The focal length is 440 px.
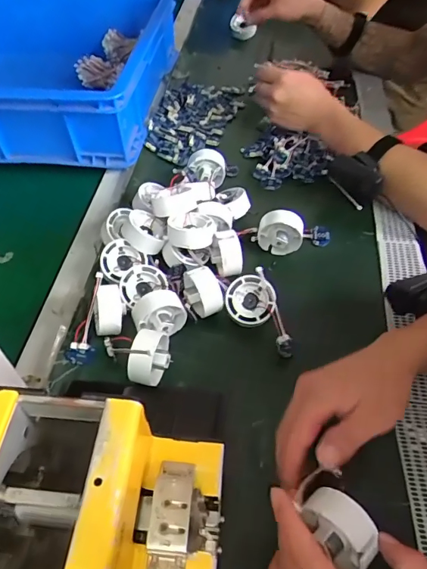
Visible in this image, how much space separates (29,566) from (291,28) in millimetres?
971

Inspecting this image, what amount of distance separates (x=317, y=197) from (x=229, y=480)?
0.42m

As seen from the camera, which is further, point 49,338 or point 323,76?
point 323,76

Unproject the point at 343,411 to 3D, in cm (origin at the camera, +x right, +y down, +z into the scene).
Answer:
(9.9, 9.7, 33.6)

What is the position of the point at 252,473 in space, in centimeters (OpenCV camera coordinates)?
(3.5, 16.8, 38.7)

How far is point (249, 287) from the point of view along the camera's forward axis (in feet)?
1.61

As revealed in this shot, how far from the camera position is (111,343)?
0.45 m

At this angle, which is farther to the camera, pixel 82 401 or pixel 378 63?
pixel 378 63

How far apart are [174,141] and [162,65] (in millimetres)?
209

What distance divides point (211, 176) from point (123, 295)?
0.750 feet

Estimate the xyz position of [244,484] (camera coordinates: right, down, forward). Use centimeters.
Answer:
(2.7, 17.5, 38.1)

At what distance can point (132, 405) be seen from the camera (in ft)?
0.93

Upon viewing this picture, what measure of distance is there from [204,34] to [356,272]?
31.42 inches

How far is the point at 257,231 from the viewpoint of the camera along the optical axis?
1.867 ft

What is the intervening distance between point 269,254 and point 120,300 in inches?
7.97

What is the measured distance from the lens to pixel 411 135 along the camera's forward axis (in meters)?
1.25

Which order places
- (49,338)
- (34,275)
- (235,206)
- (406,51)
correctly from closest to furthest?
(49,338), (235,206), (34,275), (406,51)

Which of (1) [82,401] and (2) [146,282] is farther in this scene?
(2) [146,282]

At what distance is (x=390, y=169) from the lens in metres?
0.57

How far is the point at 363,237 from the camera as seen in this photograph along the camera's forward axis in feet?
1.93

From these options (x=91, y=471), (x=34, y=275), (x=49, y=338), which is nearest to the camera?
(x=91, y=471)

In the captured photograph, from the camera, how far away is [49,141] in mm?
647

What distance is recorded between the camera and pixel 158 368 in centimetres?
43.3
